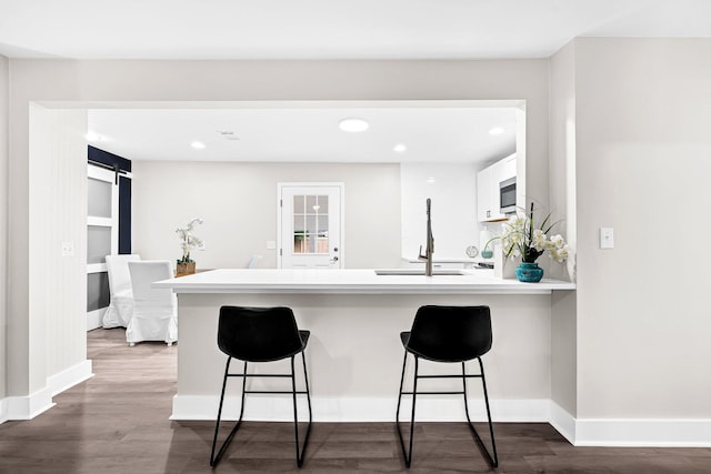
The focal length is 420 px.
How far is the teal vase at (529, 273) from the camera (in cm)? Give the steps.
Opposite edges: (515, 272), (543, 272)
Real size ≈ 16.5 cm
Size in the image = 543 - 515 = 28 px
Distance = focal length × real size / size in the image = 420 × 16.5 / 28 = 247.5 cm
